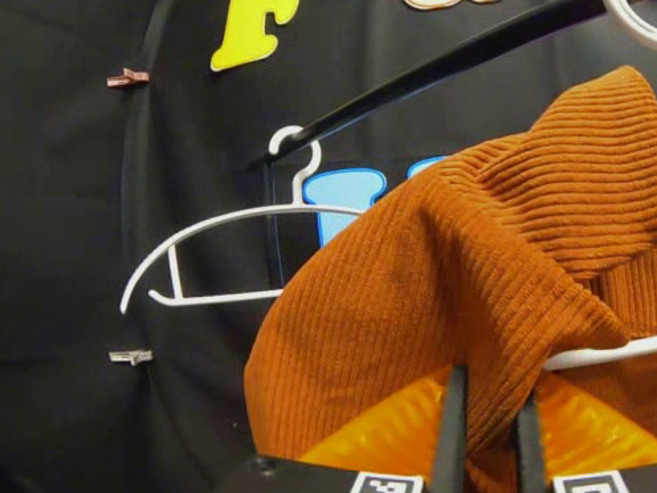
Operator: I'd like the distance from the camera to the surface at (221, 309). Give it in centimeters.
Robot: 90.9 centimeters
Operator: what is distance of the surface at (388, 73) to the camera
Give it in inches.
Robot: 28.9 inches
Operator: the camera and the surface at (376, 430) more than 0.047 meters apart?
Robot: yes
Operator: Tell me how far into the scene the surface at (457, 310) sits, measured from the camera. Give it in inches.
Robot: 5.0 inches
